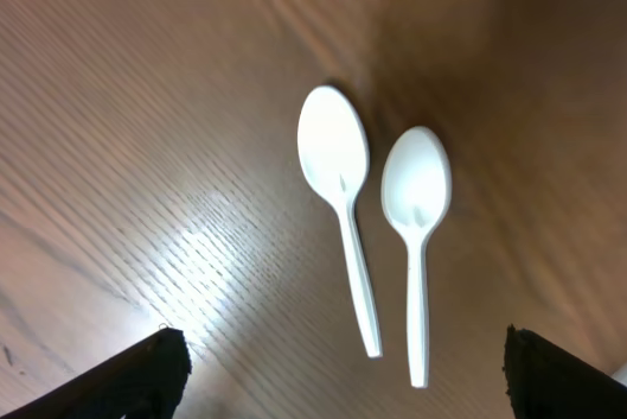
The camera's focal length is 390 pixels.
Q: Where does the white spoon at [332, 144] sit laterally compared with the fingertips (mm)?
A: left 5
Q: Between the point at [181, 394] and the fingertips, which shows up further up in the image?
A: the fingertips
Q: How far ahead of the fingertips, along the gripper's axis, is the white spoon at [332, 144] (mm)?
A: 138
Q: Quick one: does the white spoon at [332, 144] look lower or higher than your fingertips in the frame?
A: higher
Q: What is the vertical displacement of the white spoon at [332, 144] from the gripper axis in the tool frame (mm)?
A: up 13
